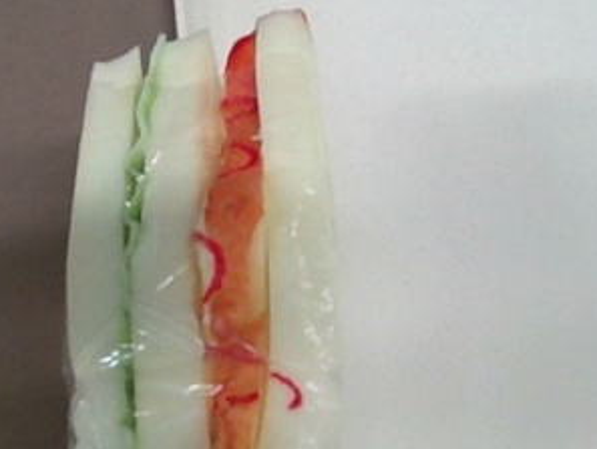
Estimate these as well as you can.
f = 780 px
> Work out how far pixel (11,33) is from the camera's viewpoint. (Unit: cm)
About 29.8 cm.
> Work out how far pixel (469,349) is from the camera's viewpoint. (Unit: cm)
About 32.2 cm.
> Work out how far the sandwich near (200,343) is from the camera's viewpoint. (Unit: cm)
About 14.1 cm.
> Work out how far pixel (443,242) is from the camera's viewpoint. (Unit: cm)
About 31.4 cm.
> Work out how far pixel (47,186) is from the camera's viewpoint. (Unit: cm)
About 30.8 cm.
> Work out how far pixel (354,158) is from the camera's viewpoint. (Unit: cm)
About 30.7 cm.
